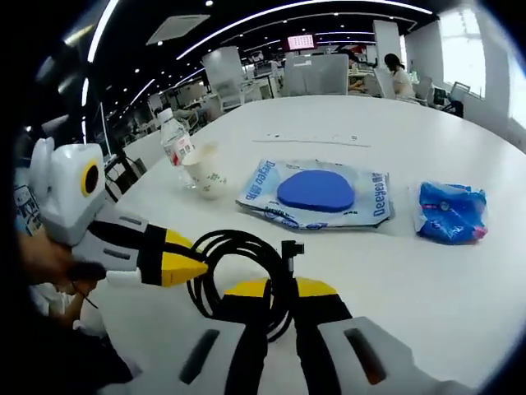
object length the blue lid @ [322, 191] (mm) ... 118
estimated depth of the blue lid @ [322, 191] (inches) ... 10
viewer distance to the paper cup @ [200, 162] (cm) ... 26
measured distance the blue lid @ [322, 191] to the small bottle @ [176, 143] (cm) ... 28
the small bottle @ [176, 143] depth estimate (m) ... 0.28
